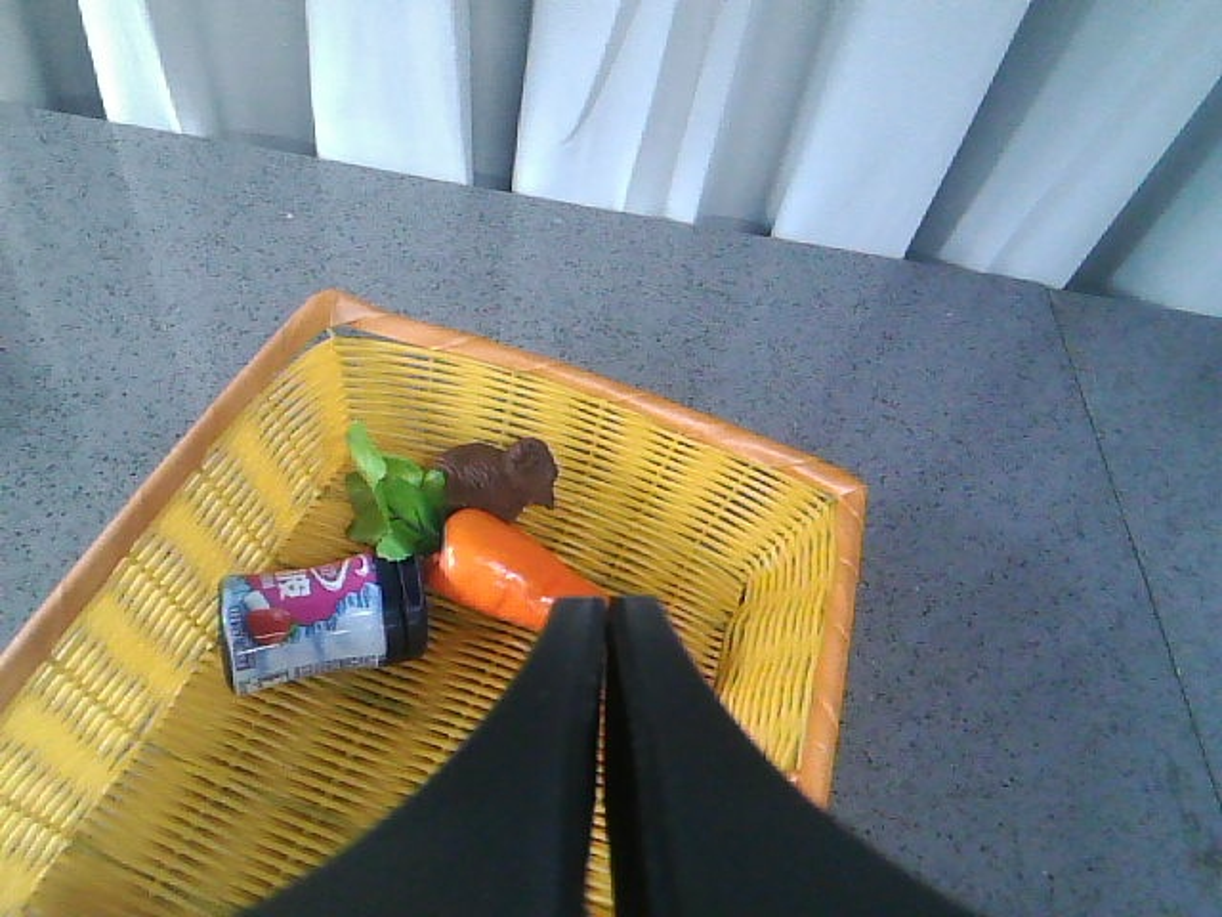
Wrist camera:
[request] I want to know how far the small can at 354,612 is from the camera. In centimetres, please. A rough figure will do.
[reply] Roughly 38 centimetres.
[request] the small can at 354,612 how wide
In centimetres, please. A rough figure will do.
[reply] Roughly 4 centimetres.
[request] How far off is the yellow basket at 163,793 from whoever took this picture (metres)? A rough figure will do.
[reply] Roughly 0.37 metres.
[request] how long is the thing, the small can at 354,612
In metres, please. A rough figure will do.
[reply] Roughly 0.08 metres.
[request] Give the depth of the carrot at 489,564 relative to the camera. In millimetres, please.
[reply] Roughly 400 millimetres.
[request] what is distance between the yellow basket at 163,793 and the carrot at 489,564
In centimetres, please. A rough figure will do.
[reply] Roughly 15 centimetres.
